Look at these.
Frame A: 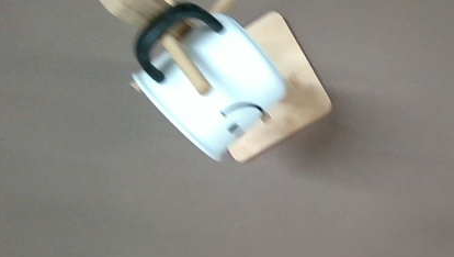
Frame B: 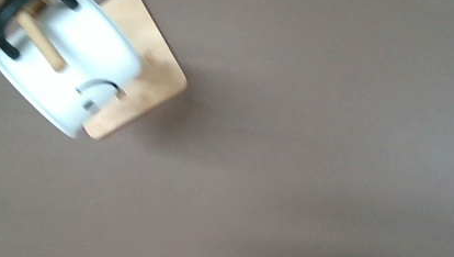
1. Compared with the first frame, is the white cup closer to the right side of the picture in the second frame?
No
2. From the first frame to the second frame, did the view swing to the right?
Yes
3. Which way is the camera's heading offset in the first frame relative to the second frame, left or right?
Left
